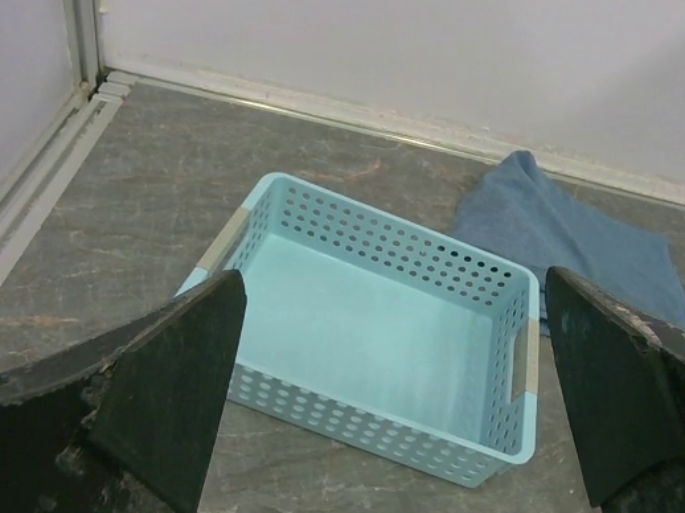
From this photo, how wide is the empty light blue basket near [393, 327]?
0.295 metres
For the empty light blue basket near [393, 327] and the folded blue cloth near [573, 241], which is farther from the camera?
The folded blue cloth
Work out how far the folded blue cloth near [573, 241] is from the empty light blue basket near [393, 327].
0.282 metres
